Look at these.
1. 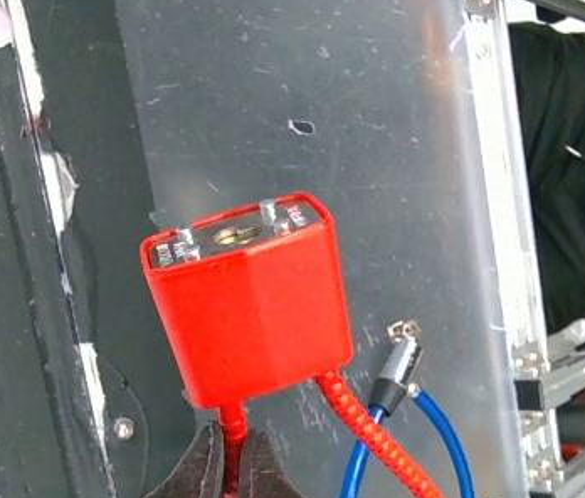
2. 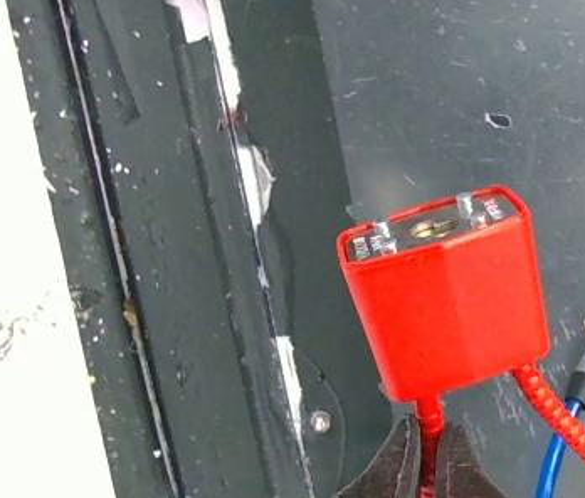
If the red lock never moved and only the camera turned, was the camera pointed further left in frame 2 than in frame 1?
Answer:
yes
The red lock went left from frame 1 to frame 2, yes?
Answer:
no
